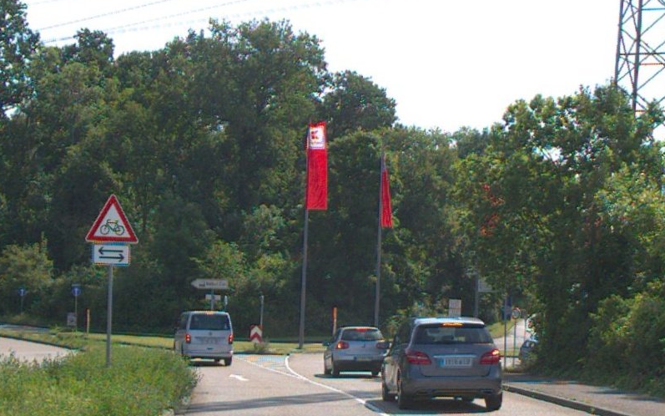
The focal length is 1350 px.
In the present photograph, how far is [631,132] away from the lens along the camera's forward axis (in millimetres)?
39626

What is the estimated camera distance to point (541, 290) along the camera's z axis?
4135cm

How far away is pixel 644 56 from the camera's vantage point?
45004mm

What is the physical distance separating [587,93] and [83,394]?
1043 inches

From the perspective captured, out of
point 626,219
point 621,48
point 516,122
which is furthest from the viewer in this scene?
point 621,48

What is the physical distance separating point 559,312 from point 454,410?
1625 cm

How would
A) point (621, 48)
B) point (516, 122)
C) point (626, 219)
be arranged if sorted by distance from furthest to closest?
1. point (621, 48)
2. point (516, 122)
3. point (626, 219)

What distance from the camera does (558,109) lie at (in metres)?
42.8

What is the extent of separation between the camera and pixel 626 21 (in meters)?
46.0

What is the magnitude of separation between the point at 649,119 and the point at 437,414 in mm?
20481

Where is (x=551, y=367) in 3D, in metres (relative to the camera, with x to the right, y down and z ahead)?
(6.40, 4.42, 39.13)

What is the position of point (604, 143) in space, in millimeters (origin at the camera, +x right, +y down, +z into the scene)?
(7982, -1791, 39770)

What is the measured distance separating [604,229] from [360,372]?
322 inches

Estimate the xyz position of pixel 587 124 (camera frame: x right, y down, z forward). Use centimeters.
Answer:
(742, -228, 3951)

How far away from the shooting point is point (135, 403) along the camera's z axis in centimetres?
1696

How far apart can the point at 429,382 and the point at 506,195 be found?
20027 mm

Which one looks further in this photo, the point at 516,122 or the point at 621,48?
the point at 621,48

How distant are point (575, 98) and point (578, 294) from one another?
7422 millimetres

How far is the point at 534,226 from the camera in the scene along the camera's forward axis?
1753 inches

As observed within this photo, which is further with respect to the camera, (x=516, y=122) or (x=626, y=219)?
(x=516, y=122)

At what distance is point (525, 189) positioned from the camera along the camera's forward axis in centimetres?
3966

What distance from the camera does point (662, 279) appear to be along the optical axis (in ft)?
115
